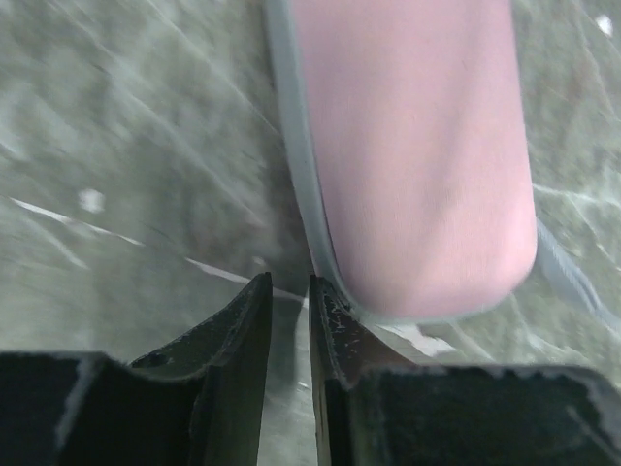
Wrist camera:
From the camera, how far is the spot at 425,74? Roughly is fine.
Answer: 12 centimeters.
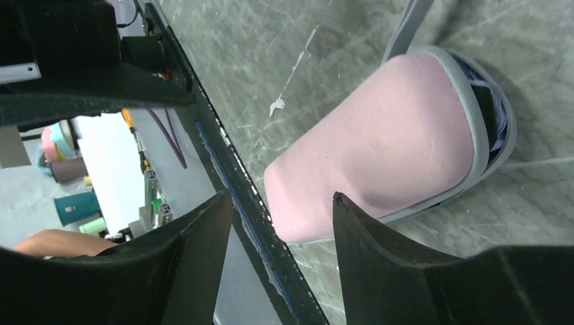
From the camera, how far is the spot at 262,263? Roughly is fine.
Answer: 42 centimeters.
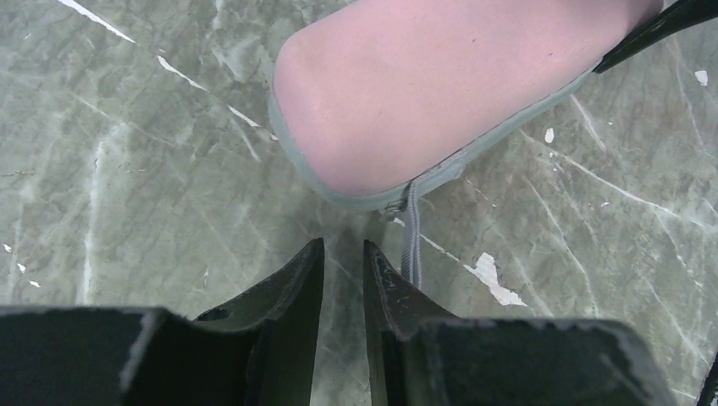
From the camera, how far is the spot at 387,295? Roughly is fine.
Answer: 9 centimeters.
